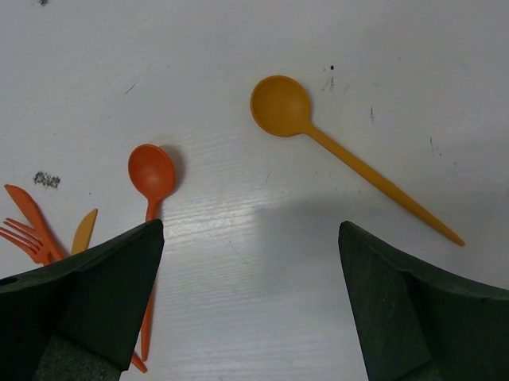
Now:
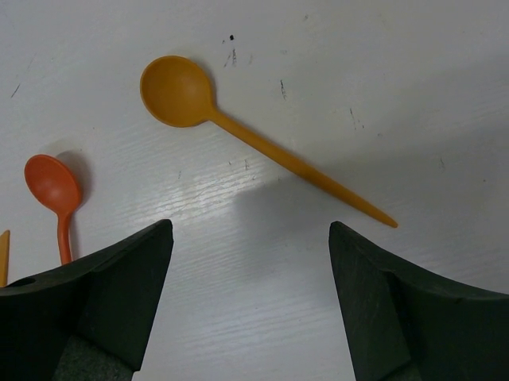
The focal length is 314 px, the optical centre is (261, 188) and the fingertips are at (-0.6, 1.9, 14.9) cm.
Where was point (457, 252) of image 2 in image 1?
out of view
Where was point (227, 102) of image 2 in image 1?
[321, 120]
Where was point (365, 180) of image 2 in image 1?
[437, 200]
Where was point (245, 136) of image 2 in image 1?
[335, 150]
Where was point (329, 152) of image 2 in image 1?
[407, 171]
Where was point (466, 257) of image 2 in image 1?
out of view
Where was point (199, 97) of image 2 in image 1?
[298, 113]
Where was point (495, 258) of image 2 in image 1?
out of view
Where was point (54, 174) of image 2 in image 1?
[157, 162]
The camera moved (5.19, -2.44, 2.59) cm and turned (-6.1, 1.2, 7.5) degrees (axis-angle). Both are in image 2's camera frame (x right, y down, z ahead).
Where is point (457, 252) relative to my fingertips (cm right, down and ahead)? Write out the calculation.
In image 1: out of view, so can't triangulate
Estimated depth: about 17.8 cm
Right of the camera: about 11.3 cm
Down from the camera: about 3.7 cm
From the fingertips = (right, down, depth) - fingertips = (11.3, 3.7, 17.8) - (-0.6, 1.9, 14.9) = (11.9, 1.8, 2.9) cm
If I closed now, would that point be between the fingertips? no
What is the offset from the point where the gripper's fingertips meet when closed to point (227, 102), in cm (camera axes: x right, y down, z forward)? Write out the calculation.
In image 1: (321, 120)
Lens distortion: small
Without the rotation = (321, 120) rotated by (6.1, -1.2, -7.5) degrees = (304, 77)
Shift in x = 304 - 227 = 77 px
Pixels from centre = 304 - 261 = 43 px
Depth = (focal length * move right - pixels from centre * move ahead) / shift = (314 * 5.19 - 43 * 2.59) / 77 = (1629.66 - 111.37) / 77 = 1518.29 / 77 = 19.7 cm
Right of the camera = (x - centre x) * depth / focal length = (227 - 261) * 19.7 / 314 = -2.1 cm
Down from the camera = (y - centre y) * depth / focal length = (102 - 188) * 19.7 / 314 = -5.4 cm
From the fingertips = (right, down, depth) - fingertips = (-2.1, -5.4, 19.7) - (-0.6, 1.9, 14.9) = (-1.5, -7.3, 4.8) cm
If I closed now, would that point be between the fingertips? no
